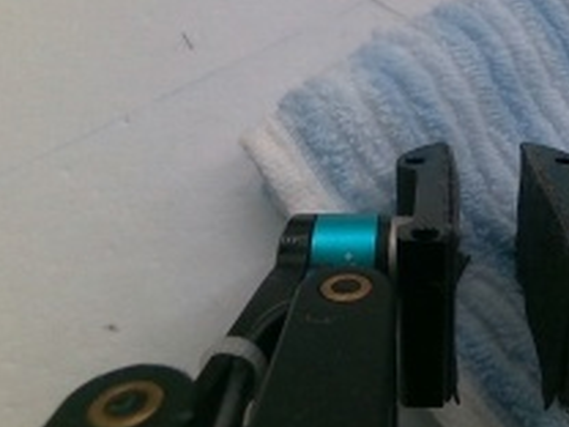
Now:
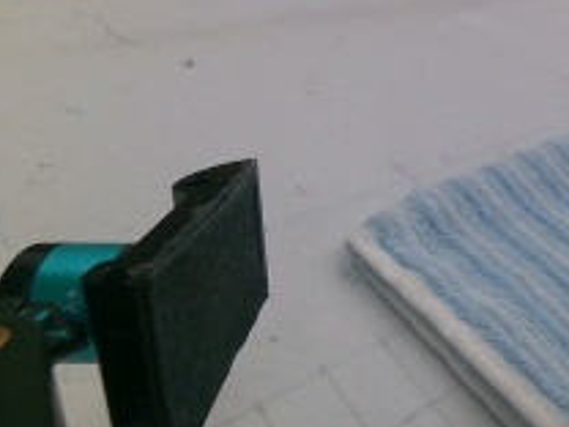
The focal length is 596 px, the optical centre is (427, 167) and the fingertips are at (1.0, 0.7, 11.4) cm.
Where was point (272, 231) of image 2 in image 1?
[134, 120]
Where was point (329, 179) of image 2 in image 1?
[237, 18]
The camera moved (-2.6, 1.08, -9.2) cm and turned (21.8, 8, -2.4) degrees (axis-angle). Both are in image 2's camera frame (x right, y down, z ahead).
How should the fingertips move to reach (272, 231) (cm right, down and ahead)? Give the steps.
Match in image 1: (134, 120)
Lens distortion: small
Without the rotation = (134, 120) rotated by (-21.8, -8, 2.4) degrees = (4, 343)
Shift in x = 4 − 272 = -268 px
Pixels from centre = 4 − 427 = -423 px
Depth = (focal length × move right − pixels from centre × move ahead) ÷ shift = (596 × (-2.6) − (-423) × (-9.2)) ÷ (-268) = (-1549.6 − 3891.6) ÷ (-268) = -5441.2 ÷ (-268) = 20.3 cm
Right of the camera = (x − centre x) × depth ÷ focal length = (272 − 427) × 20.3 ÷ 596 = -5.3 cm
Down from the camera = (y − centre y) × depth ÷ focal length = (231 − 167) × 20.3 ÷ 596 = 2.2 cm
From the fingertips = (right, down, depth) − fingertips = (-5.3, 2.2, 20.3) − (1.0, 0.7, 11.4) = (-6.3, 1.5, 8.9) cm
Would the fingertips close on that exact spot? no
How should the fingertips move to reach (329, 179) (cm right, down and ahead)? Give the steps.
Match in image 1: (237, 18)
Lens distortion: small
Without the rotation = (237, 18) rotated by (-21.8, -8, 2.4) degrees = (148, 237)
Shift in x = 148 − 329 = -181 px
Pixels from centre = 148 − 427 = -279 px
Depth = (focal length × move right − pixels from centre × move ahead) ÷ shift = (596 × (-2.6) − (-279) × (-9.2)) ÷ (-181) = (-1549.6 − 2566.8) ÷ (-181) = -4116.4 ÷ (-181) = 22.7 cm
Right of the camera = (x − centre x) × depth ÷ focal length = (329 − 427) × 22.7 ÷ 596 = -3.7 cm
Down from the camera = (y − centre y) × depth ÷ focal length = (179 − 167) × 22.7 ÷ 596 = 0.5 cm
From the fingertips = (right, down, depth) − fingertips = (-3.7, 0.5, 22.7) − (1.0, 0.7, 11.4) = (-4.7, -0.2, 11.3) cm
Would the fingertips close on that exact spot? no
